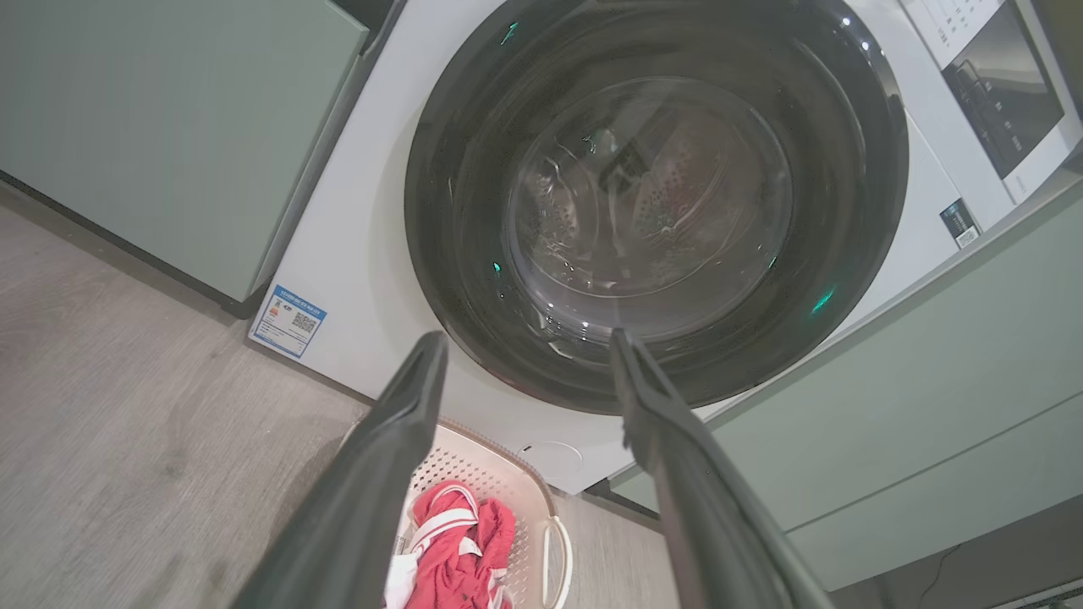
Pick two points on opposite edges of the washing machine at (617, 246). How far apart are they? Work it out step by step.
Actual size ≈ 77.9 cm
Edge pixels: (288, 246), (973, 246)
Apparent size = 973 - 288 = 685 px
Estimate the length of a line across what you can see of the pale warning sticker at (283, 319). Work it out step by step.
Actual size ≈ 7.0 cm
Edge pixels: (264, 309), (312, 336)
Apparent size = sqrt((312 - 264)^2 + (336 - 309)^2) = 55 px
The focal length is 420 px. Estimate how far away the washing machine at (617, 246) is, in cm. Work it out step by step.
Distance from the camera = focal length * actual size / apparent size = 420 * 77.9 / 685 = 47.8 cm
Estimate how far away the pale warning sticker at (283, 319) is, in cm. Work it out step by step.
Distance from the camera = focal length * actual size / apparent size = 420 * 7.0 / 55 = 53.5 cm
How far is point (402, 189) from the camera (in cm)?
44.1
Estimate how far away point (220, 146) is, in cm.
42.5
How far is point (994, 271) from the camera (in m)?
0.461
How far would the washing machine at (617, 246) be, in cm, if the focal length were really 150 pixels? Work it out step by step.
Distance from the camera = focal length * actual size / apparent size = 150 * 77.9 / 685 = 17.1 cm
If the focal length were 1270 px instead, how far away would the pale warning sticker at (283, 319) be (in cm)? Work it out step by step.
Distance from the camera = focal length * actual size / apparent size = 1270 * 7.0 / 55 = 161.6 cm
